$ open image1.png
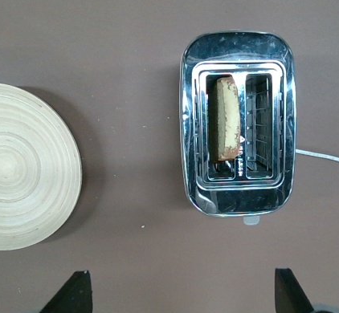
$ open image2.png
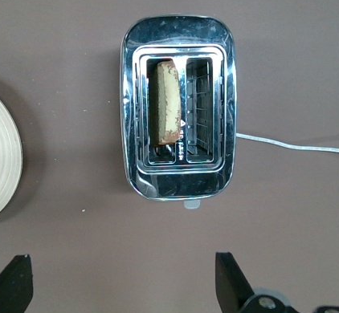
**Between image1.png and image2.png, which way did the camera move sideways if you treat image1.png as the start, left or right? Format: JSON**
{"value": "right"}

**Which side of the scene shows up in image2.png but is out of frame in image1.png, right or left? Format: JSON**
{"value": "right"}

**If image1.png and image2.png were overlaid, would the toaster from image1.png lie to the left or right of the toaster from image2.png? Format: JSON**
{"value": "right"}

